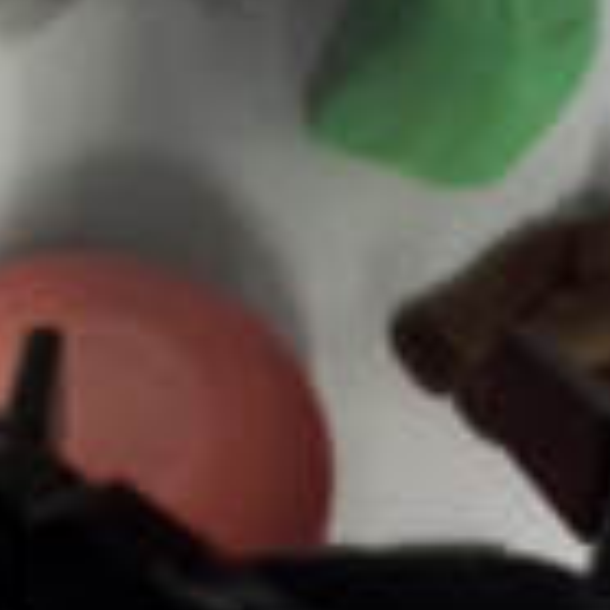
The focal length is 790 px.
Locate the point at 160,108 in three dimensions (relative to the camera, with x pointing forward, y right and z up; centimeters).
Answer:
(30.4, -5.6, 7.8)

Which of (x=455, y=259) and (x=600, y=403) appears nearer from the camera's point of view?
(x=600, y=403)

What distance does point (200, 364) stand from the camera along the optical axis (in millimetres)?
327

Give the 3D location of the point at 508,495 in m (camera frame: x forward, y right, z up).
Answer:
(0.384, 0.086, -0.083)

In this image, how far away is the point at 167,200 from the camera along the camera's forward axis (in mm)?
315

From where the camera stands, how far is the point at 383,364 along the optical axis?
0.35 metres

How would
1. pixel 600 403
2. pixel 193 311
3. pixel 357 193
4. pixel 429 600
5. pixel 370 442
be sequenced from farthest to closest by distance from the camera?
pixel 370 442 → pixel 357 193 → pixel 193 311 → pixel 600 403 → pixel 429 600

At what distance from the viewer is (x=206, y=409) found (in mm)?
336

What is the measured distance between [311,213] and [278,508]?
117 millimetres

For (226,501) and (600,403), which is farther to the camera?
(226,501)

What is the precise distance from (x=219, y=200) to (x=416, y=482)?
154 mm

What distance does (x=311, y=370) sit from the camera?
1.146ft

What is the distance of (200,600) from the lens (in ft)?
0.25

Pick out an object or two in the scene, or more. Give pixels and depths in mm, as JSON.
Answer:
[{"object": "triangle", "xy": [455, 36], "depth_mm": 270}]

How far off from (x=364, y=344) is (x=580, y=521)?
21.7 cm

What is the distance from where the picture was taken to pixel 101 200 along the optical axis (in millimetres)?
310

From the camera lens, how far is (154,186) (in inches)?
12.30

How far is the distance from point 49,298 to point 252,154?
9.9 cm
